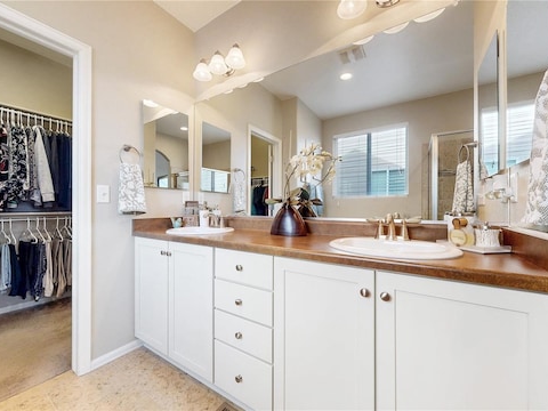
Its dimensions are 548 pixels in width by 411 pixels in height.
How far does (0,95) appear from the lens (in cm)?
220

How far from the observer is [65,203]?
2.49 m

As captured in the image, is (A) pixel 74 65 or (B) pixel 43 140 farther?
(B) pixel 43 140

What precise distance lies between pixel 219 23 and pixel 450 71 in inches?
70.0

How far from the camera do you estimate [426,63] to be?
1361 mm

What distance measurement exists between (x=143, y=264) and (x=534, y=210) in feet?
6.23

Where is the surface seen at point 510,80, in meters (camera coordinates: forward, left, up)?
(0.96, -0.85, 0.45)

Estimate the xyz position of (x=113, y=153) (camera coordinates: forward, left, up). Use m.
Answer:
(1.67, 1.11, 0.35)

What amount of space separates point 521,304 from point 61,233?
3.44 metres

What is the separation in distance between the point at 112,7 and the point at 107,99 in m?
0.64

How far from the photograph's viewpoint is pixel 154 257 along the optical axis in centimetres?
163

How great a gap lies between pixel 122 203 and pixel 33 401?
1141mm

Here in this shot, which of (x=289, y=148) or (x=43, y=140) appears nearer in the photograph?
(x=289, y=148)

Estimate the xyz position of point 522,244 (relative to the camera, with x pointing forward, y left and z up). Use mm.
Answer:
(893, -829, -133)

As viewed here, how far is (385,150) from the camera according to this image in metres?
1.45

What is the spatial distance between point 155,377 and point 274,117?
6.11ft

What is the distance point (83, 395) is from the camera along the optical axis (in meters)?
1.33

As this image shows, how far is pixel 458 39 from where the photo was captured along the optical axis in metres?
1.29

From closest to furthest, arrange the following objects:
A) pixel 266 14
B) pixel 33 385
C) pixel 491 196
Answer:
pixel 491 196 < pixel 33 385 < pixel 266 14

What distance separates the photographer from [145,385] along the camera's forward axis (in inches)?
56.2

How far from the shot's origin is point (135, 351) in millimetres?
1752

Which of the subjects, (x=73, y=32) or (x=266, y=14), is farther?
(x=266, y=14)

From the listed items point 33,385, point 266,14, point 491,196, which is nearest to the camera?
point 491,196
